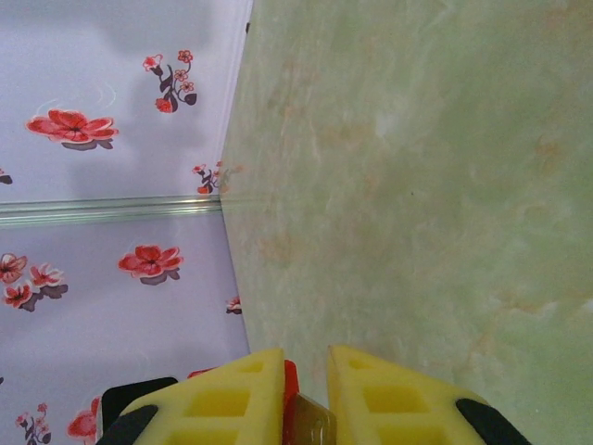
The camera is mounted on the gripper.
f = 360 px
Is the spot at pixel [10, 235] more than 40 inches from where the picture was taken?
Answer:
No
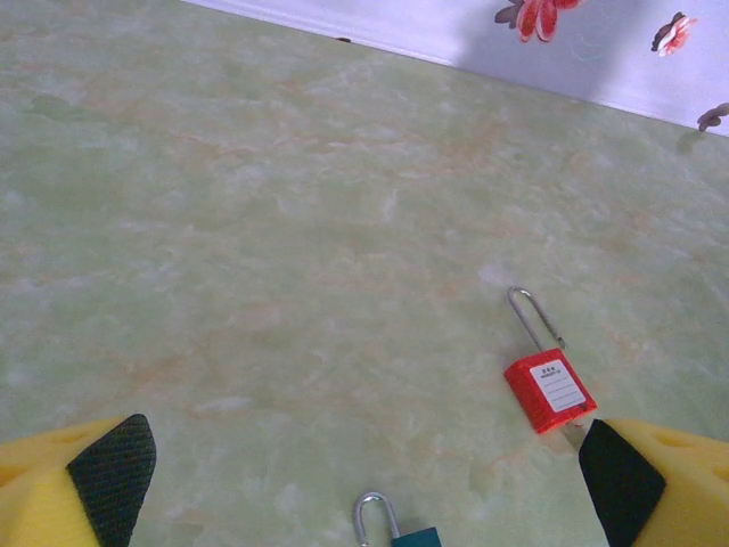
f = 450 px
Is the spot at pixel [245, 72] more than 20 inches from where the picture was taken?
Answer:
No
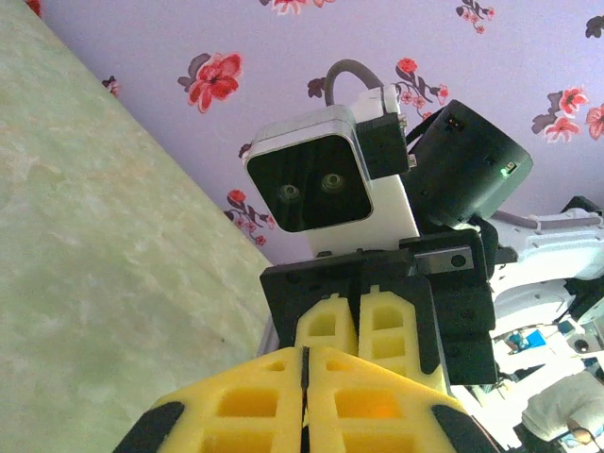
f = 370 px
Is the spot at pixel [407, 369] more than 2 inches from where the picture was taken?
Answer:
Yes
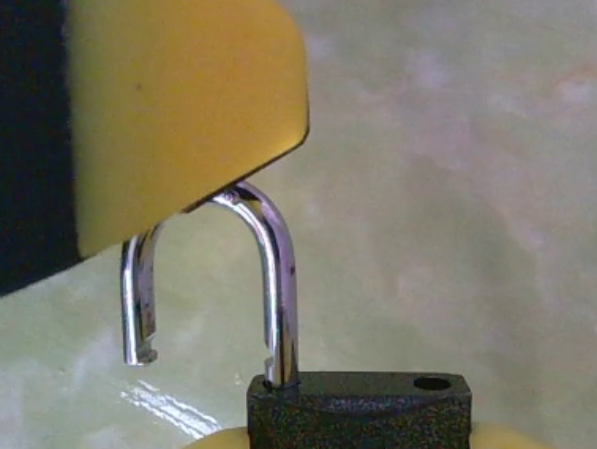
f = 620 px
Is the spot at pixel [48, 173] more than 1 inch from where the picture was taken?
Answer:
Yes
